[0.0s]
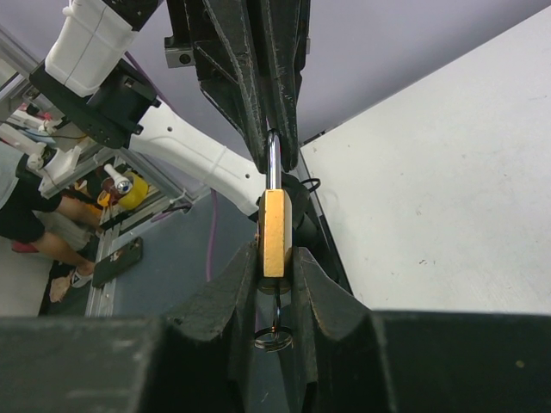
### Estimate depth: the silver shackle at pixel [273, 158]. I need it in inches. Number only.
6.0

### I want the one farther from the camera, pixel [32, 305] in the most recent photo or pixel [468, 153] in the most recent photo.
pixel [32, 305] in the most recent photo

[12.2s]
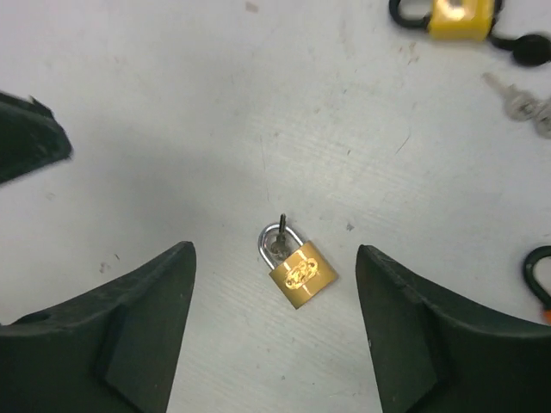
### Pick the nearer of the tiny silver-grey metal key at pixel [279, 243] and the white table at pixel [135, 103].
tiny silver-grey metal key

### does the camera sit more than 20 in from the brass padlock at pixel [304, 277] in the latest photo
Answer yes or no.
no

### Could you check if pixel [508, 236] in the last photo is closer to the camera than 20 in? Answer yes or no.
yes

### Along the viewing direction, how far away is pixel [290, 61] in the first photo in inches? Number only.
6.0

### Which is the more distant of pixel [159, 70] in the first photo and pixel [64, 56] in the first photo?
pixel [159, 70] in the first photo

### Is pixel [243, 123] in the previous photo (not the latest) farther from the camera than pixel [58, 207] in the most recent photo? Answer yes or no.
no

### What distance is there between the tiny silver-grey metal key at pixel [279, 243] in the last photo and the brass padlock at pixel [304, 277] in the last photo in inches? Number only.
1.2

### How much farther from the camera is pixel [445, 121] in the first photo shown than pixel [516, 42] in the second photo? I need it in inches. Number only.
16.4

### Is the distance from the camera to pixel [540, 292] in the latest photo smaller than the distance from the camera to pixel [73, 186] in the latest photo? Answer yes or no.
yes

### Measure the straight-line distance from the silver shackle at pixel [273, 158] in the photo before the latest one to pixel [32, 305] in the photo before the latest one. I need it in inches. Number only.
106.8

